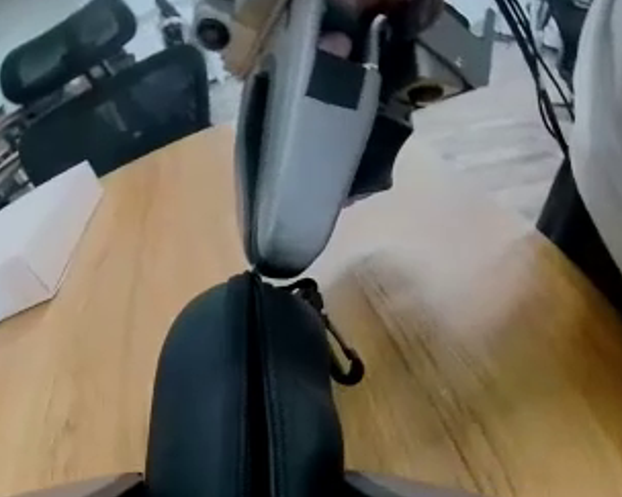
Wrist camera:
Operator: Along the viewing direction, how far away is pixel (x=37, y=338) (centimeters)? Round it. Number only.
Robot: 20
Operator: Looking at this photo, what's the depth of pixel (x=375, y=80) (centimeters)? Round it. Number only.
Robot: 10
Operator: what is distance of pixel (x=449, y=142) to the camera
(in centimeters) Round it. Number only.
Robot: 197
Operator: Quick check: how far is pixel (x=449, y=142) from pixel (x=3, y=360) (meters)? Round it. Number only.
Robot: 2.26
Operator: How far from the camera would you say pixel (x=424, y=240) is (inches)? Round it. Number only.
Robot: 9
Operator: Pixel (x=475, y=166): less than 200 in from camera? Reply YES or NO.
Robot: YES
